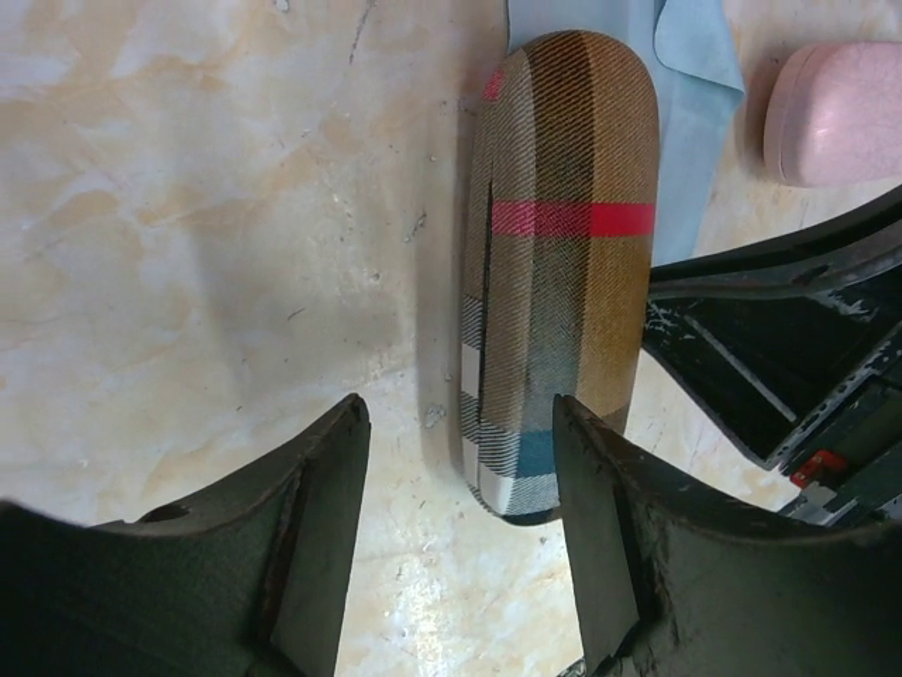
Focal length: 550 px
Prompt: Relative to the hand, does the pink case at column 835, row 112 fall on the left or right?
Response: right

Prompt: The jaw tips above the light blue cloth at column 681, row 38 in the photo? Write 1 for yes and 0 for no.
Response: 0

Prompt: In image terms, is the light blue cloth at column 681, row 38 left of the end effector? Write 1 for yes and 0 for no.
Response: 0

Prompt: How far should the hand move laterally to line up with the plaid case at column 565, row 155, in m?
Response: right by 0.028

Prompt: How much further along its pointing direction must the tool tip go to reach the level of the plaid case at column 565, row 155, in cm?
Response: 5.4

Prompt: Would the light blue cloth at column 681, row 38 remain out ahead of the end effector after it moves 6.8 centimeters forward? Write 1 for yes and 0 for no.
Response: 1

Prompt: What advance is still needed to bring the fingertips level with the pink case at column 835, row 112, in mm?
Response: 138

